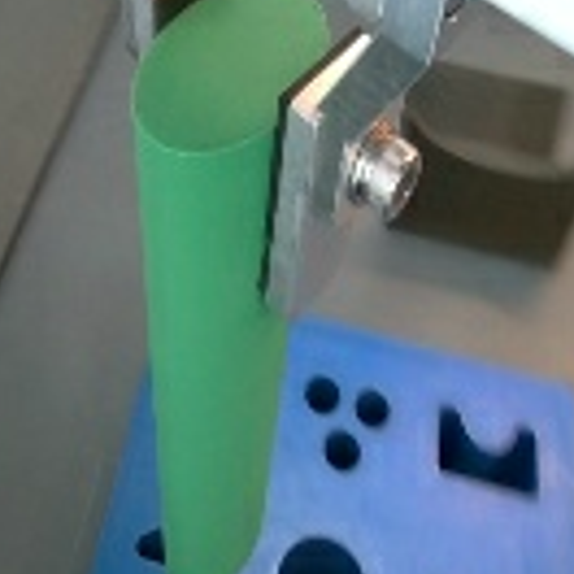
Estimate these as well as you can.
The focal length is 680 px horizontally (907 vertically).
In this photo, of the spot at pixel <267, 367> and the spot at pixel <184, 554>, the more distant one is the spot at pixel <184, 554>.
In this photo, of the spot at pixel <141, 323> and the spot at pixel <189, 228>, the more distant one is the spot at pixel <141, 323>.
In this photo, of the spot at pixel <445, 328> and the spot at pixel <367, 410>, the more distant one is the spot at pixel <445, 328>.
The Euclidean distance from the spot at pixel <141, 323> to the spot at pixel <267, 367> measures 0.286 metres.
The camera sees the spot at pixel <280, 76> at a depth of 0.127 metres.
